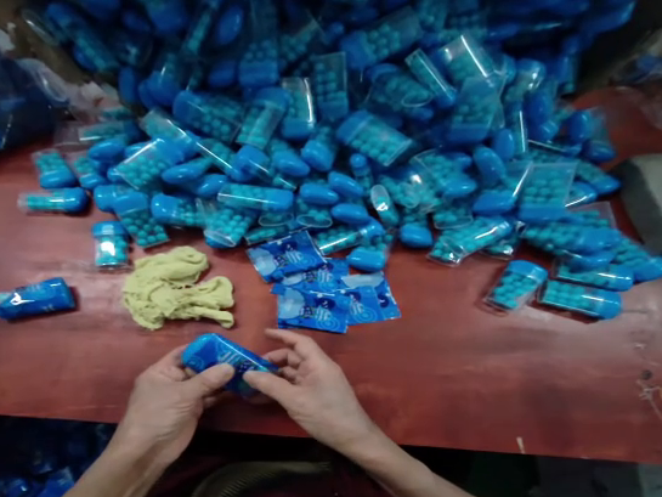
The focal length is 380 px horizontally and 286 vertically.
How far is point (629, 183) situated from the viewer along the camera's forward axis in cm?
50.7

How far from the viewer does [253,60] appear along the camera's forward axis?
1.349 feet

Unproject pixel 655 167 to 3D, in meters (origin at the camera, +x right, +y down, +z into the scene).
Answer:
(0.328, -0.101, 0.492)

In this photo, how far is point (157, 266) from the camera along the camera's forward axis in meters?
0.360

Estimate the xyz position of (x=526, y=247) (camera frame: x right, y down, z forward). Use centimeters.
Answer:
(20.1, 0.4, 45.3)

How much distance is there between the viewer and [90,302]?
35.0 cm

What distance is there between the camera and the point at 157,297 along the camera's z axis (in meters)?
0.334

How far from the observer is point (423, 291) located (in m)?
0.406

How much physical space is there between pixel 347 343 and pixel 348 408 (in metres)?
0.118

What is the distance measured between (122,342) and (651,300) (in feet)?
1.757

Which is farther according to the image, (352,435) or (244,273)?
(244,273)

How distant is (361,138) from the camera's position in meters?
0.417

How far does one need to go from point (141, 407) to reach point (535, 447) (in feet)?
1.111

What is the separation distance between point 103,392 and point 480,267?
41.0 centimetres

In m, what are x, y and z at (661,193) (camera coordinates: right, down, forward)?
(0.326, -0.064, 0.473)

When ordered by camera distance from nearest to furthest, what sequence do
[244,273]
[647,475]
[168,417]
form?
1. [168,417]
2. [244,273]
3. [647,475]

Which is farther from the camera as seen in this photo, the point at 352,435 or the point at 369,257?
the point at 369,257

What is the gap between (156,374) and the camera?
0.252 meters

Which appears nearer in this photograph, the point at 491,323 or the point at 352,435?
the point at 352,435

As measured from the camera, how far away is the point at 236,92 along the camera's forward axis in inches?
17.14

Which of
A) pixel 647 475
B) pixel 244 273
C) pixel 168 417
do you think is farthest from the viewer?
pixel 647 475

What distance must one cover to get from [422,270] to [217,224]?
0.218 metres

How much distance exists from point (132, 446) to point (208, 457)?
18.7 centimetres
